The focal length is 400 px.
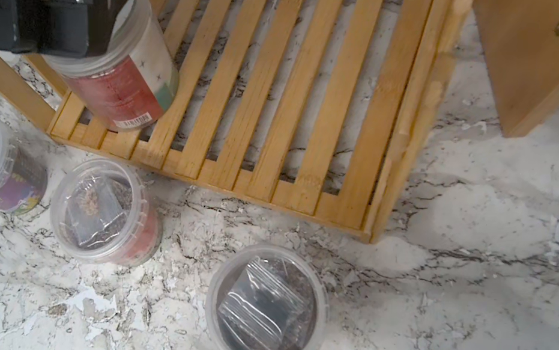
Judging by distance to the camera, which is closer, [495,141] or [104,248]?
[104,248]

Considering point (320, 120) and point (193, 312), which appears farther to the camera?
point (320, 120)

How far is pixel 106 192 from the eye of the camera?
0.264 meters

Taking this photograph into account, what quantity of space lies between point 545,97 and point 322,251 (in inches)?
6.08

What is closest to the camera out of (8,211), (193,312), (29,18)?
(29,18)

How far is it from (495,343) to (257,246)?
158 millimetres

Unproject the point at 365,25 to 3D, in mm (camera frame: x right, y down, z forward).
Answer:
(62, -106, 348)

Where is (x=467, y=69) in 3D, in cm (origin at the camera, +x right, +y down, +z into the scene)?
(13.4, -7.1, 34.7)

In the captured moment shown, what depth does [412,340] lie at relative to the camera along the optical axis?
0.905 ft

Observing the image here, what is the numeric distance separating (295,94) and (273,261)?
0.454 feet

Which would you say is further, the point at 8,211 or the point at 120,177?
the point at 8,211

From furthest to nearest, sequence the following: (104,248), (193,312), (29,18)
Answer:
(193,312), (104,248), (29,18)

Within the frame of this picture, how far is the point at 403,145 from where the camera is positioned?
0.174 m

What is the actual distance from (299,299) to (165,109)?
0.185 metres

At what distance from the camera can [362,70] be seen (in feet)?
1.160

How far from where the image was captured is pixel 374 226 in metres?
0.276

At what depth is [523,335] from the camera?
0.275m

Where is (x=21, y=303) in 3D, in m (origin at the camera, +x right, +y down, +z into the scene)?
(-0.217, 0.100, 0.296)

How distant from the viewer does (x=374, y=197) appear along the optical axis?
0.295m

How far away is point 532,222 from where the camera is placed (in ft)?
0.987

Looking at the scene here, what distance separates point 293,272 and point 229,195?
0.305 feet

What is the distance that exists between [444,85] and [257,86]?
203mm

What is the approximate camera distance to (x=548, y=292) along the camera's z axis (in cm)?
28.4
